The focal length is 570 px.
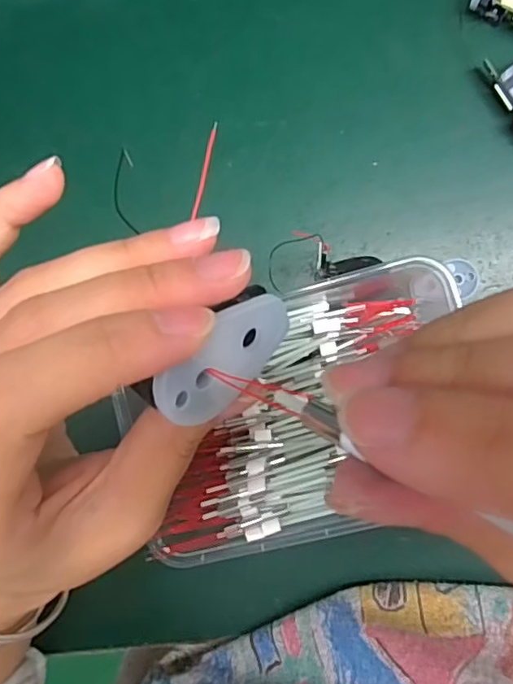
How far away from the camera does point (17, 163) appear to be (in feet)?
1.148

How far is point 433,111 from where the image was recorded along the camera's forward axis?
29.4cm

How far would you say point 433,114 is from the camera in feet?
0.963

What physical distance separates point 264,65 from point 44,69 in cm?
13.2

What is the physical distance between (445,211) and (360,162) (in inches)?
2.10

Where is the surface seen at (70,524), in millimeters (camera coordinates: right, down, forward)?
(-45, 44, 141)

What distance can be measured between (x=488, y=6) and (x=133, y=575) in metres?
0.367

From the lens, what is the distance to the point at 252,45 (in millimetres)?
312

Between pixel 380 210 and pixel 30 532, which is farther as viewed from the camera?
pixel 380 210

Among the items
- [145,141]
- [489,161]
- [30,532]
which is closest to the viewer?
[30,532]

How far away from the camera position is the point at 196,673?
1.005 feet

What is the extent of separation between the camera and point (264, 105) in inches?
12.28

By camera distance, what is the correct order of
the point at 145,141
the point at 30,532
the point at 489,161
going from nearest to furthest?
the point at 30,532, the point at 489,161, the point at 145,141

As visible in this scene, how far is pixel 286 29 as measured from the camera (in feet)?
1.010

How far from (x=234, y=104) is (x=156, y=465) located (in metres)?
0.240

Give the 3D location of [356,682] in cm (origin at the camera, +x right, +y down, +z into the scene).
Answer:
(4.6, 15.5, 26.7)

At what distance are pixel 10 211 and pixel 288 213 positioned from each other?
0.628 ft

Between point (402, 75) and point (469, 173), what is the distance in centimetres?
6.5

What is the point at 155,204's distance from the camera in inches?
12.78

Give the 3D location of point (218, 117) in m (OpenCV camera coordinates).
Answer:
(-0.021, -0.128, 0.315)

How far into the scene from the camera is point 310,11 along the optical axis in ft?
0.997
